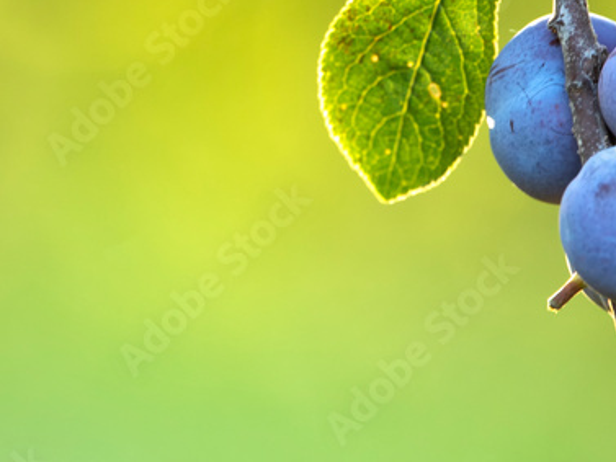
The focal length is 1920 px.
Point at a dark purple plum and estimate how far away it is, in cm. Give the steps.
Pixel: (536, 110)
Opposite edges: (528, 193), (546, 17)
Size in the image = √((546 − 528)² + (193 − 17)²) = 177 px
Physical size ≈ 2.8 cm
Distance = focal length × physical size ÷ size in the image = 1920 × 2.8 ÷ 177 = 30.4 cm
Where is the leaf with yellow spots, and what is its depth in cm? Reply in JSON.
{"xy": [415, 48], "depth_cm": 33.8}
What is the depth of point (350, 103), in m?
0.34
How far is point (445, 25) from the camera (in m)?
0.34
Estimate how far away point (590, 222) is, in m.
0.28
